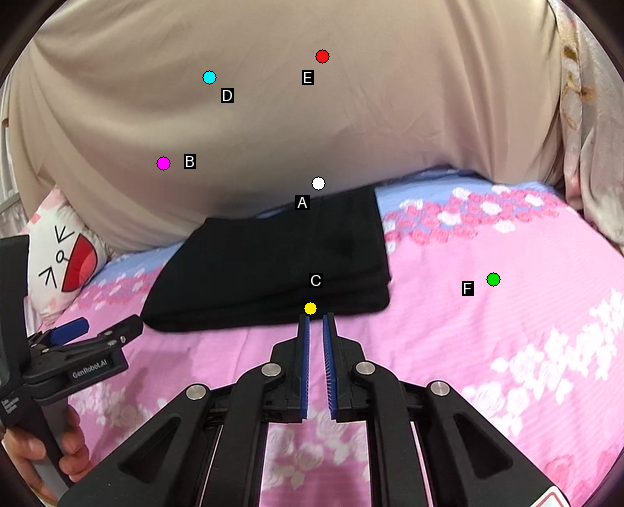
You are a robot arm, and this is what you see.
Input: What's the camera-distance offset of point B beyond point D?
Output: 8.2 centimetres.
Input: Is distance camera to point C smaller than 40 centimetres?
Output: Yep.
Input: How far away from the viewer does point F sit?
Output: 19.1 centimetres.
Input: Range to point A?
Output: 39.3 centimetres.
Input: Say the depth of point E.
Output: 23.2 centimetres.
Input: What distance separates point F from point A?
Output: 30.3 centimetres.
